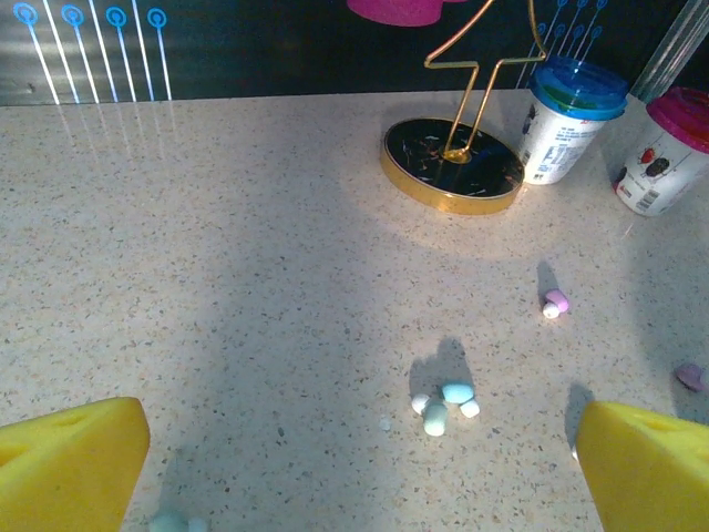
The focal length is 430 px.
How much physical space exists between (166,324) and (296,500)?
5.64 inches

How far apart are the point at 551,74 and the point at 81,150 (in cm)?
46.1

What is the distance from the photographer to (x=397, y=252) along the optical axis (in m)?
0.38

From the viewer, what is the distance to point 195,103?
0.49m

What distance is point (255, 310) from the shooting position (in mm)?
311

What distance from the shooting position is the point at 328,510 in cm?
23.1

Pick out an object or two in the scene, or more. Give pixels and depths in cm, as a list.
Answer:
- buds (443, 402): 28.4 cm
- lilac bud (554, 303): 34.6 cm
- table (223, 222): 36.7 cm

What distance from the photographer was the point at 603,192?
496 millimetres

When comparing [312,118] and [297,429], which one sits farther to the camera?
[312,118]

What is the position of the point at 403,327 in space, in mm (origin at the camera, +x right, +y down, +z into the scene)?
(37, 46, 321)

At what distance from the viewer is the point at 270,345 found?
294 mm

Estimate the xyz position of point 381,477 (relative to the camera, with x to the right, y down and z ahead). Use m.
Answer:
(0.016, 0.121, 0.246)

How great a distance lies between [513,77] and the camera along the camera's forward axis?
0.65 metres

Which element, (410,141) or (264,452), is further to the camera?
(410,141)

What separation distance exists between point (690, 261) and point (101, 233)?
1.802ft

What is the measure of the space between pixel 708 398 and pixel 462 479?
213mm

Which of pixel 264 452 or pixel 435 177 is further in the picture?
pixel 435 177

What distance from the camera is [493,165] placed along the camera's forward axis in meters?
0.46
